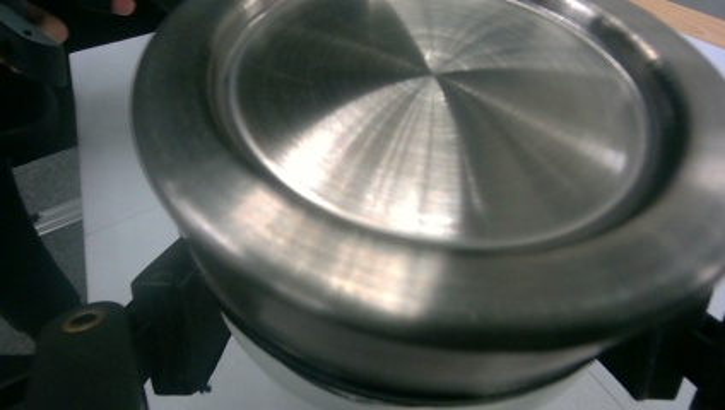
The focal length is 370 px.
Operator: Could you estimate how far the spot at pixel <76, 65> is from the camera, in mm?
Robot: 354 millimetres or so.
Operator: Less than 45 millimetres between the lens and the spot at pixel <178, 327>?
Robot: Nope
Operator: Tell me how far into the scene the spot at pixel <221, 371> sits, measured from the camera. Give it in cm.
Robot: The camera is 17.4 centimetres from the spot at pixel <221, 371>.
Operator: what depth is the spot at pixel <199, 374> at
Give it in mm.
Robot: Estimated at 75 millimetres.
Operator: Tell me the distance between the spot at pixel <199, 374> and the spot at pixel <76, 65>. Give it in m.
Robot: The distance is about 0.405 metres.
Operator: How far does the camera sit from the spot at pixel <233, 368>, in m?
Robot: 0.175 metres, roughly.
